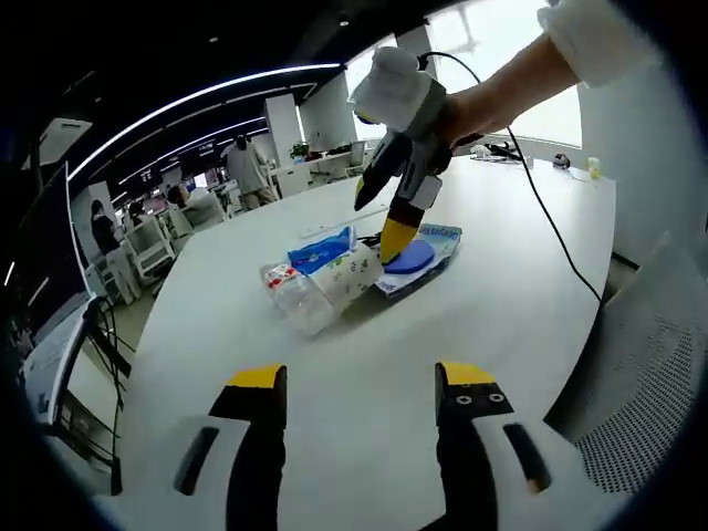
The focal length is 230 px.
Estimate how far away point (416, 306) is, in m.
0.297
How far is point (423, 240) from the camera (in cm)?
42.2
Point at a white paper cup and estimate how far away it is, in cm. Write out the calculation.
Position in the image: (352, 271)
Opposite edges: (337, 257), (362, 291)
Size in the image = sqrt((362 - 337)^2 + (291 - 257)^2) = 42 px
Physical size ≈ 5.1 cm
Depth = focal length * physical size / size in the image = 230 * 5.1 / 42 = 27.9 cm
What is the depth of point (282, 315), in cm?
32.6
